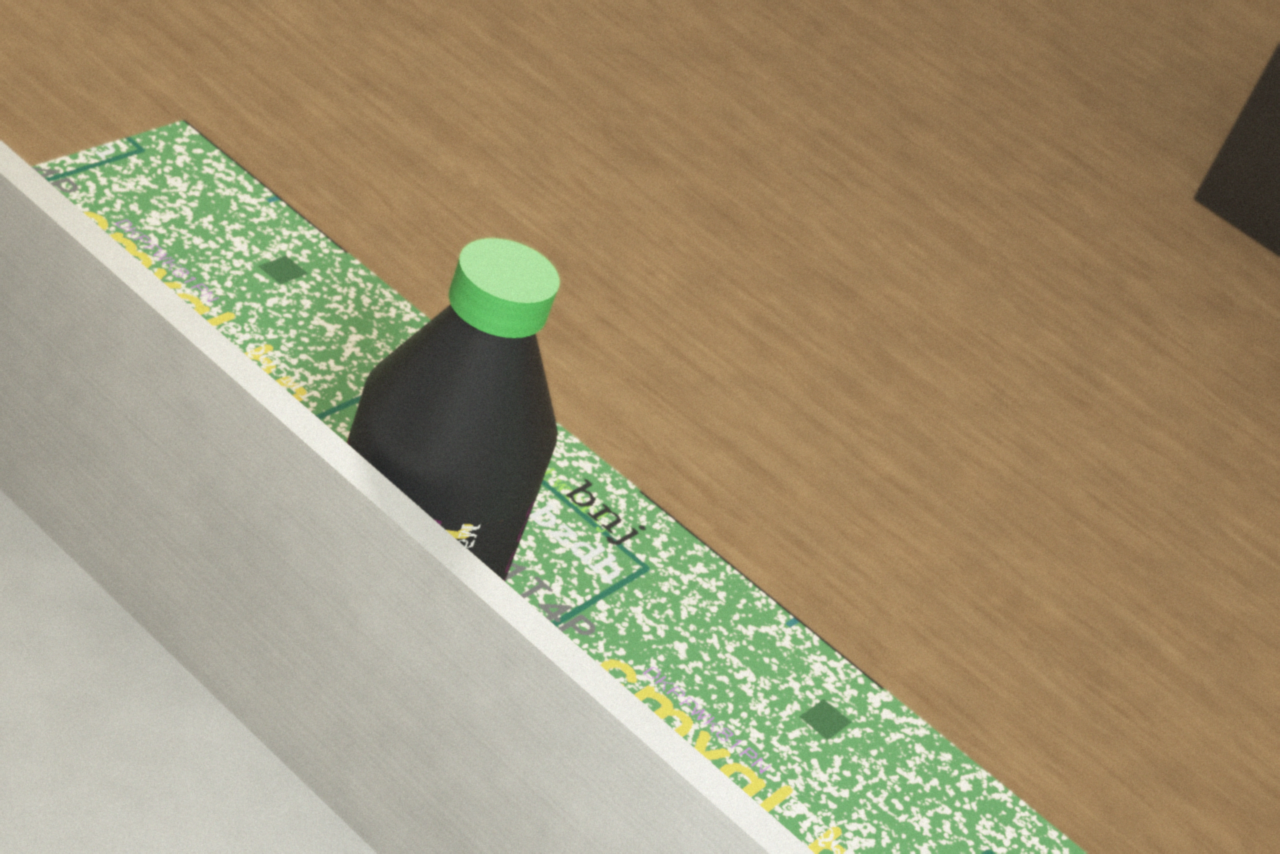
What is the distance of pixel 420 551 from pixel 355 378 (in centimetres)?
25.2

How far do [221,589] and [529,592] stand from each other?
144mm

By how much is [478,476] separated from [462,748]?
0.263ft

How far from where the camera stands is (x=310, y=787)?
73.8 centimetres

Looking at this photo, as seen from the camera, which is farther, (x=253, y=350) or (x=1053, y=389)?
(x=1053, y=389)

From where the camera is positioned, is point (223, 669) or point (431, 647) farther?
point (223, 669)

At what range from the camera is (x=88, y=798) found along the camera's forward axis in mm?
708

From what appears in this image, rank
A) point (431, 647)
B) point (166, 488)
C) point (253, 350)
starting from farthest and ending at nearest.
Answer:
point (253, 350) → point (166, 488) → point (431, 647)

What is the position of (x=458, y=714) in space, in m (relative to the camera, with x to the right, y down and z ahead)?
(-0.053, 0.084, 0.679)

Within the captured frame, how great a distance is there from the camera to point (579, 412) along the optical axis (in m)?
2.36

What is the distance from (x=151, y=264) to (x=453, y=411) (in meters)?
0.29

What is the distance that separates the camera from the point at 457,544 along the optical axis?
0.67 metres

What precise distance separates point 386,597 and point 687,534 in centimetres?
23.4

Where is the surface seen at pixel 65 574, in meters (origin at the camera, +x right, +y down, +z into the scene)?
(-0.192, 0.049, 0.776)

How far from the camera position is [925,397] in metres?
2.57

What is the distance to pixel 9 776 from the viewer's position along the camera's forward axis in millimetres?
706

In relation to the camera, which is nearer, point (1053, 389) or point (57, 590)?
point (57, 590)

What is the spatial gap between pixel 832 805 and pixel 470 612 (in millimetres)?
204

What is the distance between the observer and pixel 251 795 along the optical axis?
0.73m

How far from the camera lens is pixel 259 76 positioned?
104.52 inches

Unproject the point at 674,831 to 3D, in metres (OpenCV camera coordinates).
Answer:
(0.009, 0.111, 0.636)

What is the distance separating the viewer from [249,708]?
745mm

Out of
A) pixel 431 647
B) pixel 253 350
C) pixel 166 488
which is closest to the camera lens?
pixel 431 647
